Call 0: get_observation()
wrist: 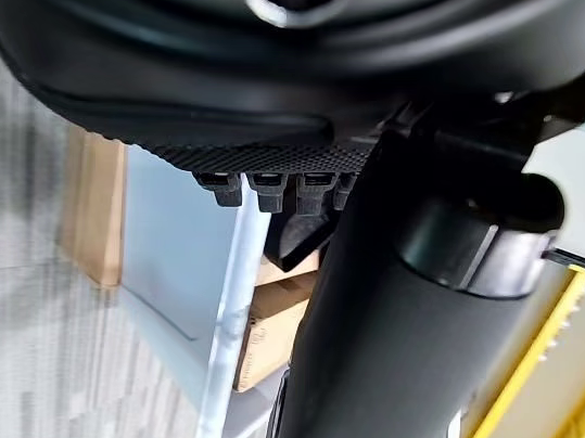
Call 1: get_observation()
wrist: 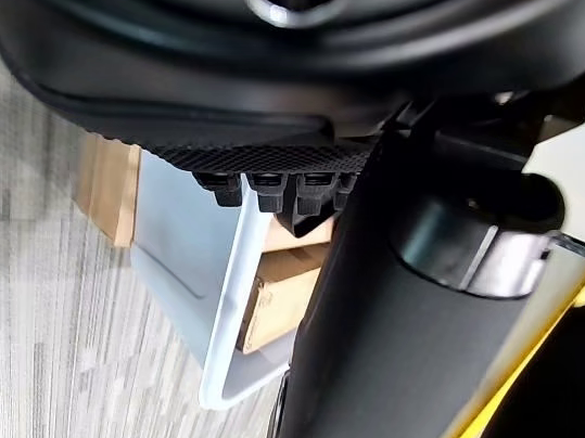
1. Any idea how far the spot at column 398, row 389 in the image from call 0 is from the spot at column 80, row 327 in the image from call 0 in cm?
approx. 82.4 centimetres
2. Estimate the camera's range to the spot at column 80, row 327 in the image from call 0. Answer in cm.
approx. 70.0 centimetres
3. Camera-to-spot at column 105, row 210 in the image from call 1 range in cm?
approx. 54.9 centimetres
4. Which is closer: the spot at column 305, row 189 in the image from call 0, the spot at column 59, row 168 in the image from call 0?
the spot at column 305, row 189 in the image from call 0
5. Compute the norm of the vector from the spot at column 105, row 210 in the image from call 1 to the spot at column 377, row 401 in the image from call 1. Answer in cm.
approx. 58.8 centimetres
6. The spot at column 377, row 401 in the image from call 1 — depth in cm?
approx. 6.2 centimetres
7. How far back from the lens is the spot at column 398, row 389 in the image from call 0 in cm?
approx. 5.9 centimetres
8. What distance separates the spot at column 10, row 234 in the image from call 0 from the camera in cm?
approx. 54.8 centimetres
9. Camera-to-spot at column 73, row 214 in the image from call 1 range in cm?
approx. 63.1 centimetres
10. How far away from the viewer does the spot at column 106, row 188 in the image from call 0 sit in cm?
approx. 50.2 centimetres
